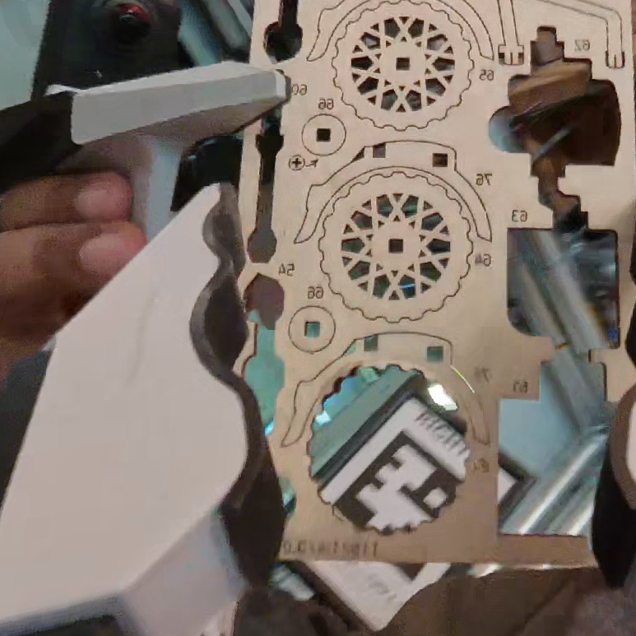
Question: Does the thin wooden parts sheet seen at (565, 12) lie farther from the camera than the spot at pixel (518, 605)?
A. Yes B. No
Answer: B. No

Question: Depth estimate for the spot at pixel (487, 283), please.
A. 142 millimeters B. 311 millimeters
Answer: A. 142 millimeters

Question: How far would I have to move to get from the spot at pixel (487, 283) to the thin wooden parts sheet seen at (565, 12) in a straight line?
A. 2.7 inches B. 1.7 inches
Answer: A. 2.7 inches

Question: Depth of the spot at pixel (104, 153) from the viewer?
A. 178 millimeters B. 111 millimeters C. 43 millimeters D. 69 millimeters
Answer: A. 178 millimeters

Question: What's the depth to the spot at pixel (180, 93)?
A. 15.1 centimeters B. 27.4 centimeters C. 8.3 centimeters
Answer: A. 15.1 centimeters

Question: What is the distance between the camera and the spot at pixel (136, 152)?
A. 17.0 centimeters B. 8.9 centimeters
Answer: A. 17.0 centimeters

